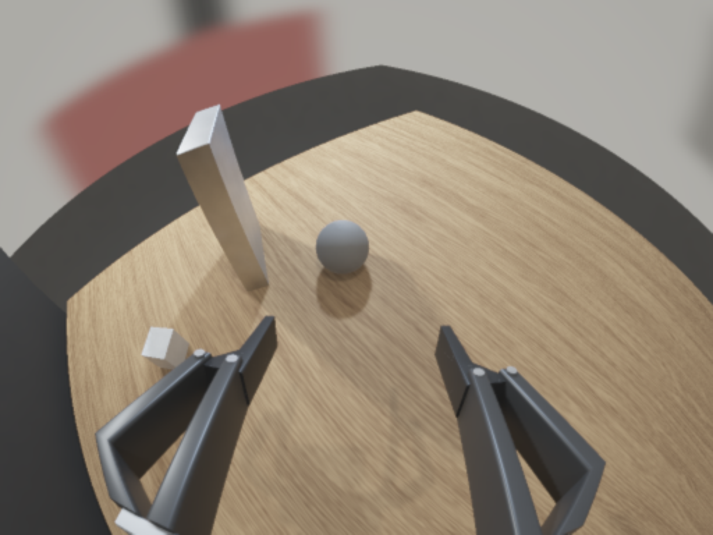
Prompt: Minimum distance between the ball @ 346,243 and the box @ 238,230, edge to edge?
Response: 3 in

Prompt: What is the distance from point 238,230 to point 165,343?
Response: 6 in

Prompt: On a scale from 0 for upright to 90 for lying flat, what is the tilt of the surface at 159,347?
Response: 89 degrees

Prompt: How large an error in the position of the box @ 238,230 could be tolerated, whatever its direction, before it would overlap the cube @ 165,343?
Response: 4 in

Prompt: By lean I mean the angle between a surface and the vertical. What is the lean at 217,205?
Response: 0 degrees

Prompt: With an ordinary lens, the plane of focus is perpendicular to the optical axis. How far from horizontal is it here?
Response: 39 degrees

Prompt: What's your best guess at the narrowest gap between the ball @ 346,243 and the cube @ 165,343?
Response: 8 in

